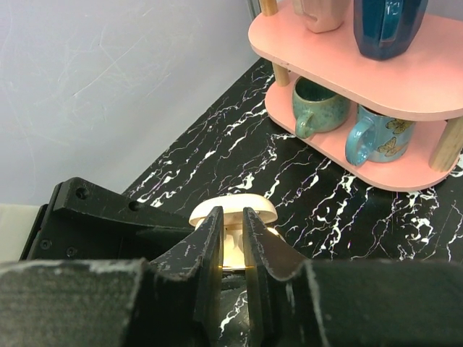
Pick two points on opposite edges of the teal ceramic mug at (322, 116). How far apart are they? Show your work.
True size ≈ 9.7 cm
Opposite edges: (292, 103), (340, 125)
Apparent size = √((340 - 292)² + (125 - 103)²) = 53 px
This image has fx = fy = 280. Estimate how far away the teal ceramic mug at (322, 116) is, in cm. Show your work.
Distance = focal length × true size / apparent size = 280 × 9.7 / 53 = 51.2 cm
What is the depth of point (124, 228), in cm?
18.1
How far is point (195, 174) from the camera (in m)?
0.621
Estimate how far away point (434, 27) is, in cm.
37.9
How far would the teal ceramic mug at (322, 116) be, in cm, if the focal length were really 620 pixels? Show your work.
Distance = focal length × true size / apparent size = 620 × 9.7 / 53 = 113.5 cm
